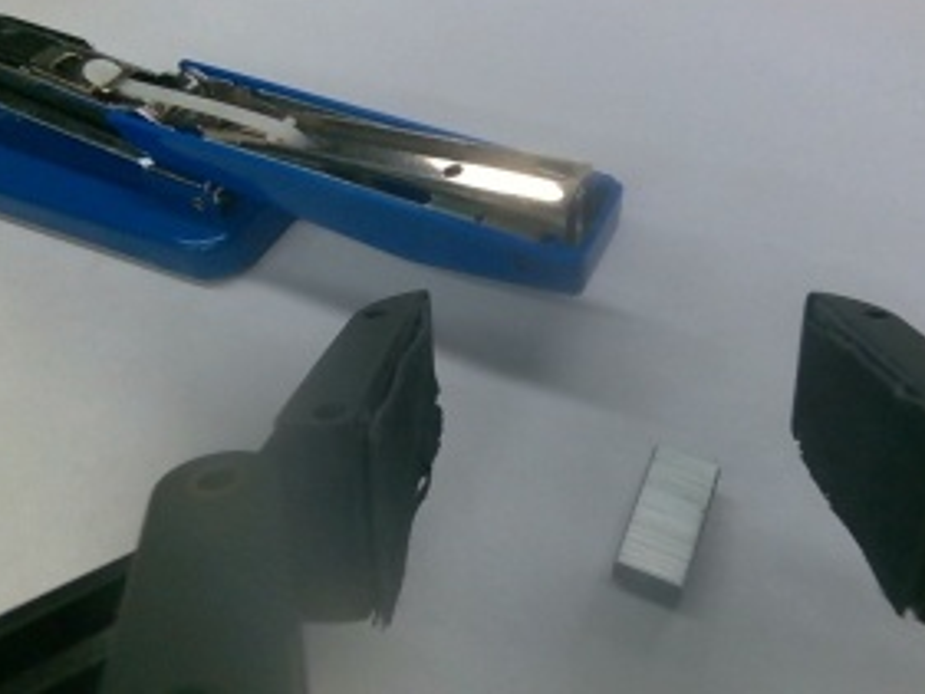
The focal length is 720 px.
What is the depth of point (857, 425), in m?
0.079
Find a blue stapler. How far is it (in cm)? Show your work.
Location: (162, 162)
Endpoints: (181, 274), (240, 76)
Size in pixels = √((240 − 181)² + (274 − 76)²) = 207 px
True size ≈ 4.8 cm
Depth = focal length × true size ÷ size in pixels = 720 × 4.8 ÷ 207 = 16.7 cm
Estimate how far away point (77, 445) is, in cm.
14.1
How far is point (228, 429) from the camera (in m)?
0.144
